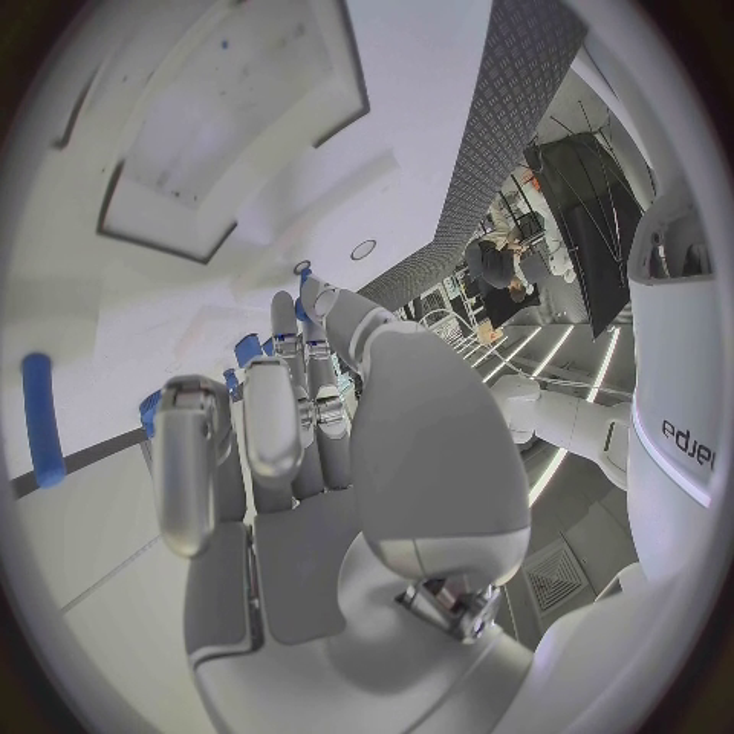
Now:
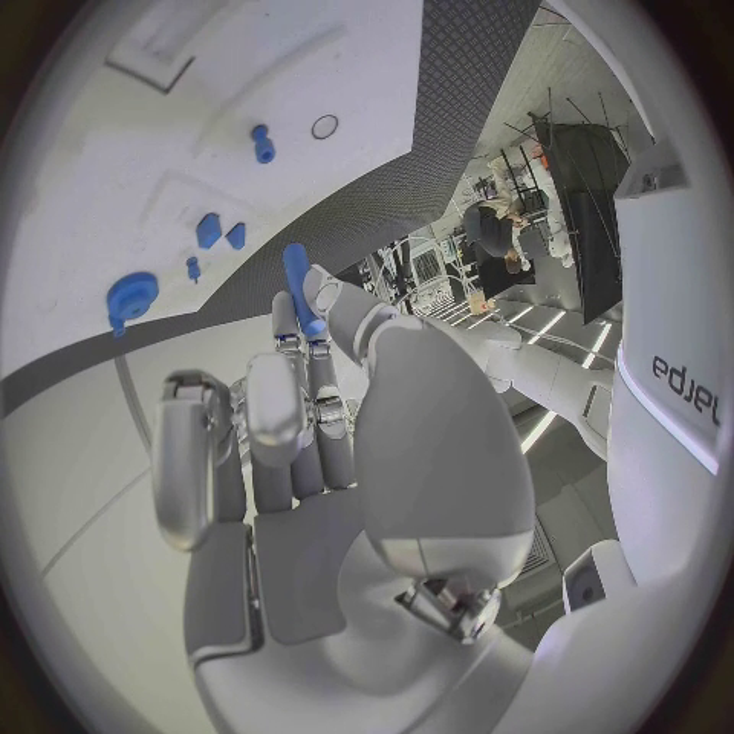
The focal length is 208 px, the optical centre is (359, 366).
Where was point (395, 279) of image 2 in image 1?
hidden
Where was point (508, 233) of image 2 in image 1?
[510, 263]
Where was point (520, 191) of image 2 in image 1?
[516, 219]
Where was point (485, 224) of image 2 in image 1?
[487, 258]
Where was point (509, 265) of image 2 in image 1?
[514, 294]
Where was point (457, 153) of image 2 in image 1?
[471, 226]
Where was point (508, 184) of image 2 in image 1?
[503, 213]
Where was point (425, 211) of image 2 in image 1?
[438, 275]
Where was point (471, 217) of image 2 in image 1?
[472, 253]
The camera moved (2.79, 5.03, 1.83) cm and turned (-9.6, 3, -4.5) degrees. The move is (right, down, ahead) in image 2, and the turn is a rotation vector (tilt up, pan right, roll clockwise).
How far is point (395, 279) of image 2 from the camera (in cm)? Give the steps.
Same point in image 1: hidden, so can't triangulate
Depth ≈ 73.9 cm
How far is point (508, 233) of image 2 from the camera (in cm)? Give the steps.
Same point in image 1: (510, 263)
Lens distortion: too large to triangulate
Depth ≈ 133.8 cm
